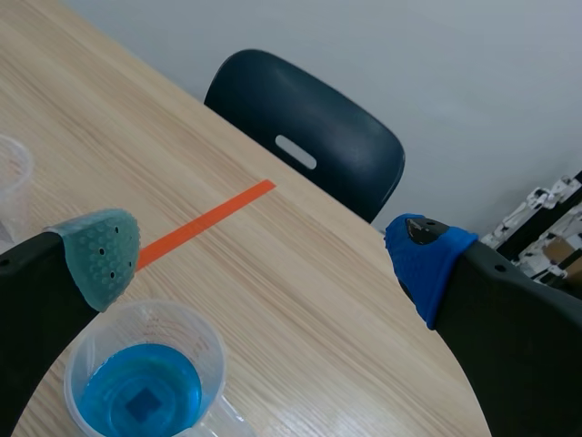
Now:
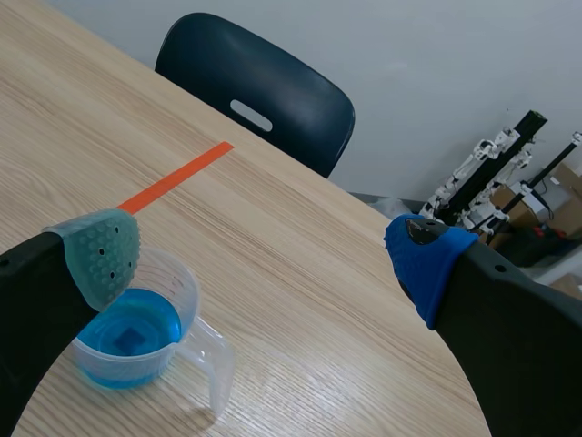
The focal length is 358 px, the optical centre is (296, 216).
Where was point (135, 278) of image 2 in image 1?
[157, 333]
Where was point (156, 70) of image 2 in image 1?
[205, 103]
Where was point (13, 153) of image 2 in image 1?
[55, 181]
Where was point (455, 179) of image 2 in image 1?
[504, 227]
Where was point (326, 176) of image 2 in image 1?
[370, 221]
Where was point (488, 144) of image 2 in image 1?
[544, 192]
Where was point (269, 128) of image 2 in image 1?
[313, 166]
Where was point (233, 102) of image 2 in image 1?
[278, 137]
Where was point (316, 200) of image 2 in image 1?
[360, 249]
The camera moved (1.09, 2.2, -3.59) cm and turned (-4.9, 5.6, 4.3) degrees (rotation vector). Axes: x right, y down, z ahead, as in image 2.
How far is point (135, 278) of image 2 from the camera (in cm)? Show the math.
Match in image 1: (157, 333)
Lens distortion: small
Without the rotation = (157, 333) rotated by (4.9, -5.6, -4.3) degrees = (128, 316)
Disparity in y = 316 - 278 = 38 px
Pixels from centre = 316 - 216 = 100 px
Depth = (focal length · move down - pixels from centre · move ahead) / disparity = (358 · 2.2 - 100 · (-3.59)) / 38 = (787.6 - (-359)) / 38 = 1146.6 / 38 = 30.2 cm
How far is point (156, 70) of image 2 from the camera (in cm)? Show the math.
Match in image 1: (205, 103)
Lens distortion: small
Without the rotation = (205, 103) rotated by (4.9, -5.6, -4.3) degrees = (153, 73)
Disparity in x = 153 - 156 = -3 px, too small to triangulate
Estimated depth ≈ 74.0 cm
